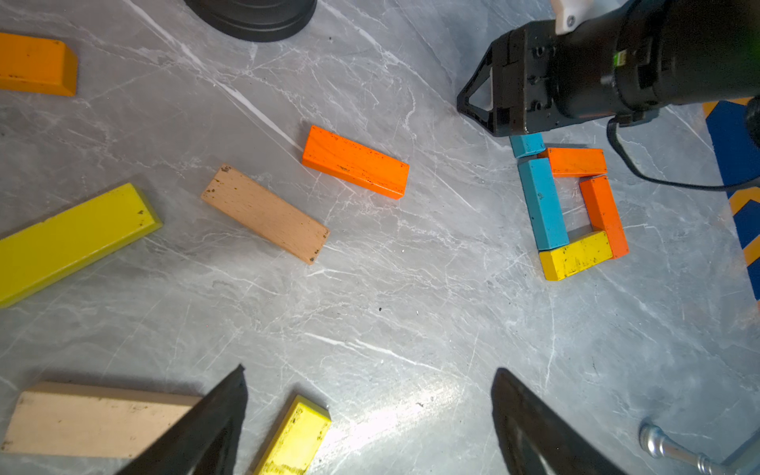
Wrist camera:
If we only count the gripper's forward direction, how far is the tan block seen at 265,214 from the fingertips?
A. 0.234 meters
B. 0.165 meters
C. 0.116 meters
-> C. 0.116 meters
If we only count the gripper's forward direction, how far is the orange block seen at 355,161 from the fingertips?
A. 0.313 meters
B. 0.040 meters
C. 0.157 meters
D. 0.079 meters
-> C. 0.157 meters
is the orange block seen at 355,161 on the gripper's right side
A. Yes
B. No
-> B. No
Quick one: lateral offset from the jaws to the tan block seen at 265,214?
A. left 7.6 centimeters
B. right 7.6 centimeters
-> A. left 7.6 centimeters
